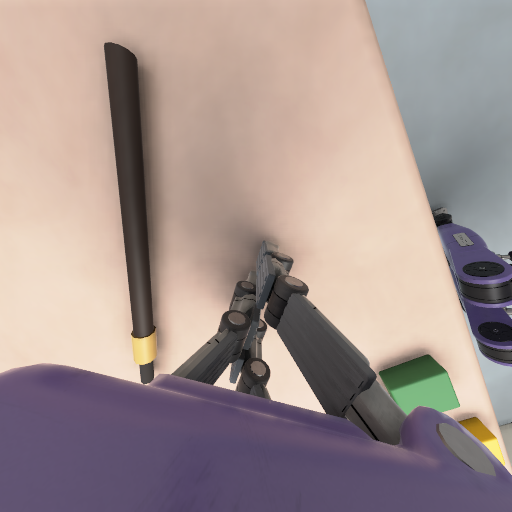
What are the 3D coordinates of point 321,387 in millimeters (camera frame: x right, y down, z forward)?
(20, 40, 56)

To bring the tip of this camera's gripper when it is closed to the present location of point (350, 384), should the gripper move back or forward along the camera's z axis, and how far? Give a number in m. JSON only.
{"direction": "back", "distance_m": 0.097}

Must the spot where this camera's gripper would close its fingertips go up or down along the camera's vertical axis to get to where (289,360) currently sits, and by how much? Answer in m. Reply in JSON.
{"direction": "down", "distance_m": 0.079}

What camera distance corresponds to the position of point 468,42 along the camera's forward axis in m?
0.651

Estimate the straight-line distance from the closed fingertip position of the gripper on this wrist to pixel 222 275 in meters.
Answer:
0.033

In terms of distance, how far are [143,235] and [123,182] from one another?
0.038m

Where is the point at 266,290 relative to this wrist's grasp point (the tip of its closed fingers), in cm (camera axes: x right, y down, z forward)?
(0.6, -1.0, -5.6)

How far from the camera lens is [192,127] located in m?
0.125

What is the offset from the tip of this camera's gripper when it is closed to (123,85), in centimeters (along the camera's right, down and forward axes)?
(-7.6, -12.6, -3.7)

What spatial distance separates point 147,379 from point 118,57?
0.249 m

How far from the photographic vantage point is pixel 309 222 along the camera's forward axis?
0.142m

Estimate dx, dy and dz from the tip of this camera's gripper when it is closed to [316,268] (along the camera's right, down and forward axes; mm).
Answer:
(52, -16, 9)

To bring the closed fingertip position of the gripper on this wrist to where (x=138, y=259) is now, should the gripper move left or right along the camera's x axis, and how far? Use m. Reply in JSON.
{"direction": "left", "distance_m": 0.089}

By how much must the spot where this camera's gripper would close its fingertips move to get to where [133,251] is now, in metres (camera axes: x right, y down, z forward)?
(-0.091, -0.030, -0.007)

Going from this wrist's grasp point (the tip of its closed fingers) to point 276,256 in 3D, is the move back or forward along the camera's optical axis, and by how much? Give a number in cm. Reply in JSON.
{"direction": "back", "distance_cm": 3.3}

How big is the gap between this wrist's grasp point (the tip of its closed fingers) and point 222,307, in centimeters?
4.4

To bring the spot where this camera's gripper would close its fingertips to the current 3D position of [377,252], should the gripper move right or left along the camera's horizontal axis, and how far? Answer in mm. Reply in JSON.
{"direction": "right", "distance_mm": 99}

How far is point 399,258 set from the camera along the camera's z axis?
0.148 m

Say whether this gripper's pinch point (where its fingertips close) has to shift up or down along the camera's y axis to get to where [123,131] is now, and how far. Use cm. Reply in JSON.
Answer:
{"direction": "up", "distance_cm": 10.4}
